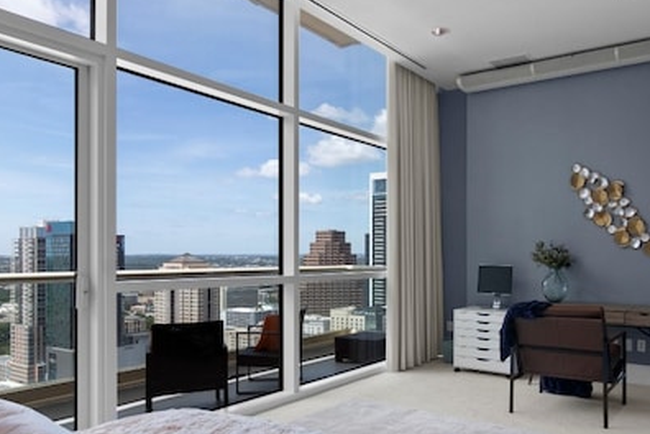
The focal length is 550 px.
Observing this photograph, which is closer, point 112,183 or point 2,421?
point 2,421

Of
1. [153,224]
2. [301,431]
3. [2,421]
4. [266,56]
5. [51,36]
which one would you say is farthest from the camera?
[266,56]

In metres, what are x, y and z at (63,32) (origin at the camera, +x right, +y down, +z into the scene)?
(-1.35, -0.96, 3.18)

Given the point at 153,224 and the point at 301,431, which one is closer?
the point at 301,431

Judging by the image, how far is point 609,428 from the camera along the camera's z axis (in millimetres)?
3322

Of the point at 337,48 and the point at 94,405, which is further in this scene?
the point at 337,48

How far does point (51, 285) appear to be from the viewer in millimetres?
3191

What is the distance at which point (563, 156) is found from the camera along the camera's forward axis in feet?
17.0

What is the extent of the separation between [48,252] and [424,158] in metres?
3.81

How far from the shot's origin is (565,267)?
198 inches

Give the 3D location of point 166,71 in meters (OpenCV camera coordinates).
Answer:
(-0.97, -0.90, 3.71)

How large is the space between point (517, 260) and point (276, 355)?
266cm

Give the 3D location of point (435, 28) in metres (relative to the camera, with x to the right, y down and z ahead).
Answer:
(0.95, -1.59, 4.69)

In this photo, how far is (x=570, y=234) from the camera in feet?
16.6

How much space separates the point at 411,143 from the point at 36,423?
4.87m

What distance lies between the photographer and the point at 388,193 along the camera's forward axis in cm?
550

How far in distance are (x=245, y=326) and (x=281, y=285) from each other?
44cm

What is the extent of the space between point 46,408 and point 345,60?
3731mm

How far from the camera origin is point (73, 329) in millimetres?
3269

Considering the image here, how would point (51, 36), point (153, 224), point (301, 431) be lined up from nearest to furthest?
point (301, 431) < point (51, 36) < point (153, 224)

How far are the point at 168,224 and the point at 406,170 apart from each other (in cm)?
263

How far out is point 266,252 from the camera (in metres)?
4.46

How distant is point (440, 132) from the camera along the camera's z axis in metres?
6.25
